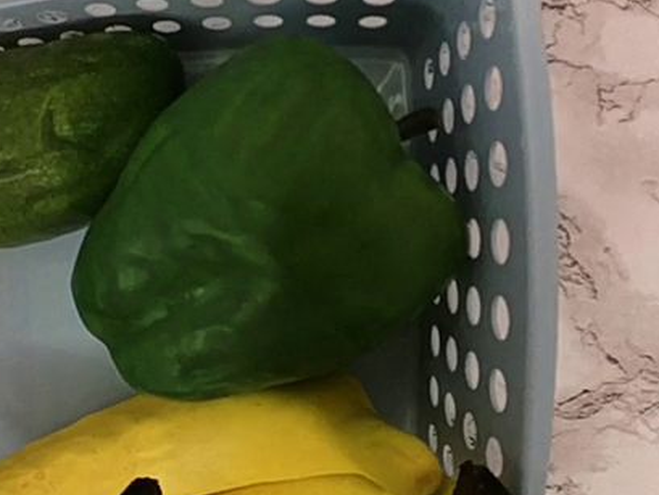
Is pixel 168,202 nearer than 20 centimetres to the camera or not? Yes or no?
yes
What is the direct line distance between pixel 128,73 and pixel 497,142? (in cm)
approximately 8.6 centimetres
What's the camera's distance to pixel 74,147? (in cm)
approximately 11.9 centimetres
